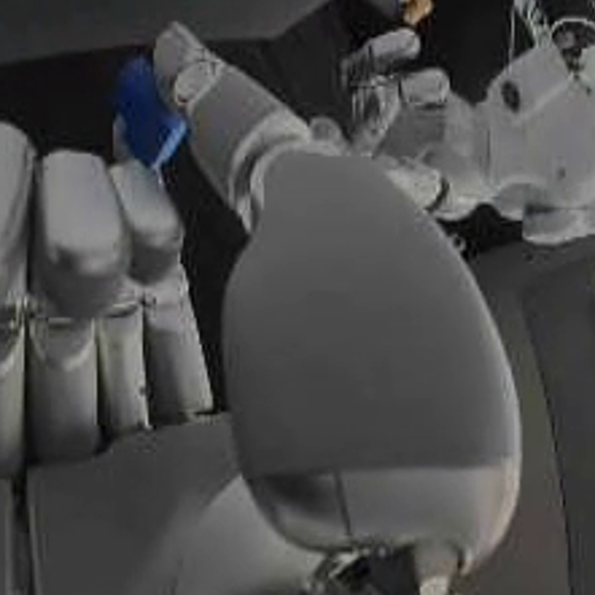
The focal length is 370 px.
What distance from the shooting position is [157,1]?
0.28 meters

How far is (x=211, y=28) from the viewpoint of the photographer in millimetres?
450

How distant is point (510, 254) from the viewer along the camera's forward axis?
9.147 feet

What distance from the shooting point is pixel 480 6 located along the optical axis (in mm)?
2145

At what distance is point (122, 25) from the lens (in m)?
0.29

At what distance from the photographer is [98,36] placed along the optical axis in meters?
0.28

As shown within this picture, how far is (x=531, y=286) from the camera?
2534mm
